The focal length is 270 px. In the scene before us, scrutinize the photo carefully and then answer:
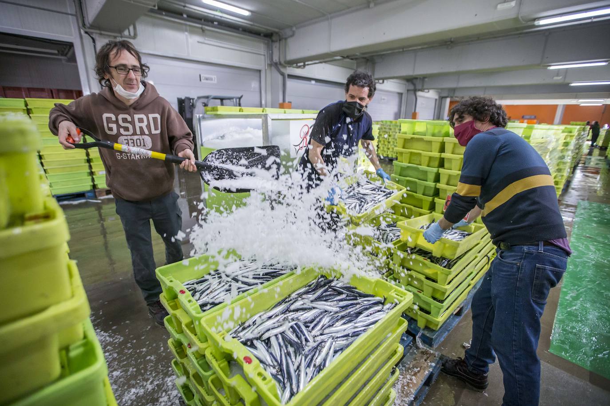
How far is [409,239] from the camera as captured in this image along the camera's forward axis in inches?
100

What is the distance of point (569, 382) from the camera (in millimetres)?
2217

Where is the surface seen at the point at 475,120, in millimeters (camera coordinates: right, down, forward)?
(1340, -647, 2109)

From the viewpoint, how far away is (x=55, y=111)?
2.09 metres

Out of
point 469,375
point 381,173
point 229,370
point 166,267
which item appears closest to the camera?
point 229,370

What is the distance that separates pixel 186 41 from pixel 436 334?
9.50m

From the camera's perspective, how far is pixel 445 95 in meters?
19.8

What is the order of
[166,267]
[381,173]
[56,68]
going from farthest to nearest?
[56,68], [381,173], [166,267]

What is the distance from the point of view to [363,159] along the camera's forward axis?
5516 mm

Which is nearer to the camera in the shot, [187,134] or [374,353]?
[374,353]

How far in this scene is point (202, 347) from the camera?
4.33 ft

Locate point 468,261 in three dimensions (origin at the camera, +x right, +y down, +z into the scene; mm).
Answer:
(1602, 577, 2637)

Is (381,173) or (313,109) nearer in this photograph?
(381,173)

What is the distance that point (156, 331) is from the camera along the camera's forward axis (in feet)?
8.61

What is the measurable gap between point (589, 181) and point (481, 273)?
1076cm

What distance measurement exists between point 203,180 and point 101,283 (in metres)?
1.99

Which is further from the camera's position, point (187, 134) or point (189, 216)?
point (189, 216)

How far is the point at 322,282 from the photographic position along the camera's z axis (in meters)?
1.86

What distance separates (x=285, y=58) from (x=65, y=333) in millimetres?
10683

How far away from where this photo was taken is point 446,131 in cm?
329

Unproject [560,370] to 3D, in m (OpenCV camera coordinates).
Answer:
(2.21, 1.45, 2.32)

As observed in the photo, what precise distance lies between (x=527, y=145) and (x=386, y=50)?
10660 mm

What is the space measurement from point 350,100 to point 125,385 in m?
3.27
